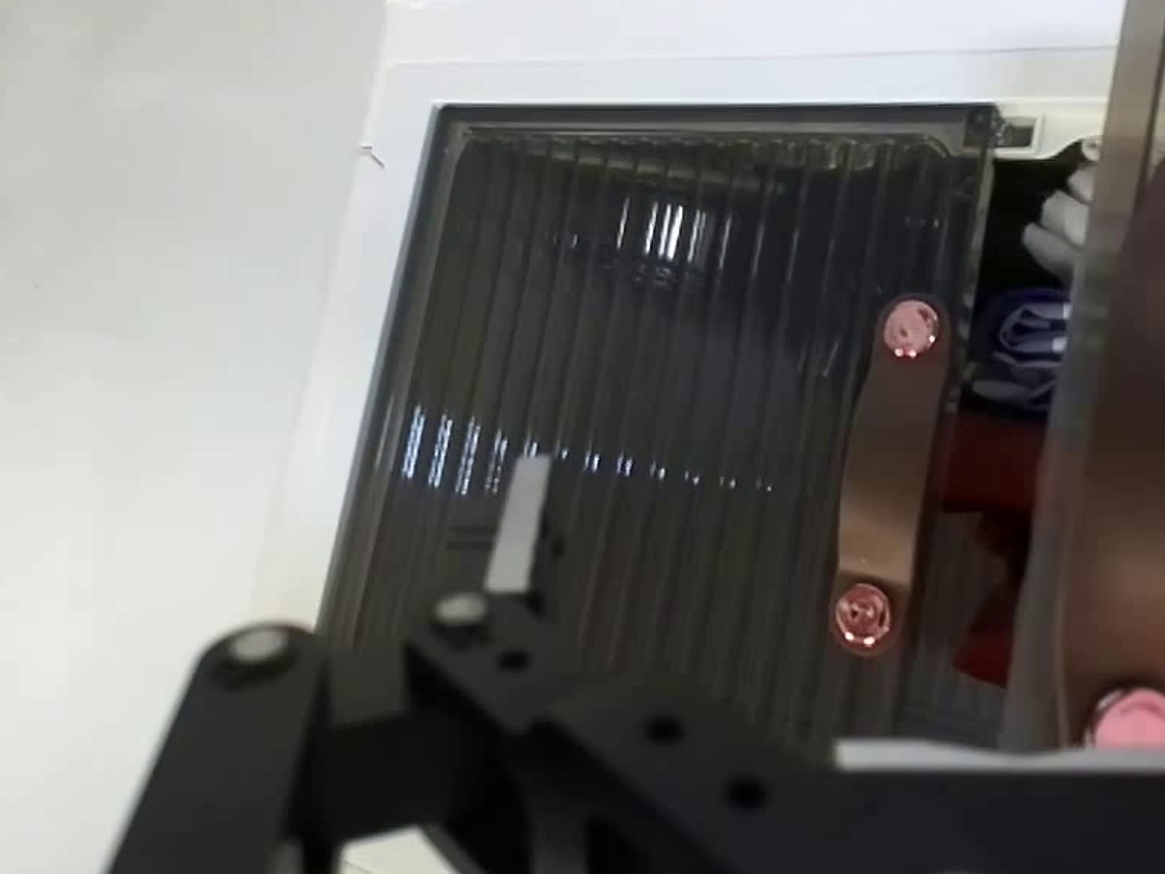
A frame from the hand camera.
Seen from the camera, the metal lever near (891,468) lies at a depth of 28.2 cm.
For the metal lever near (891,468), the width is 2.2 cm.
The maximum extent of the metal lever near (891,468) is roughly 9.2 cm.
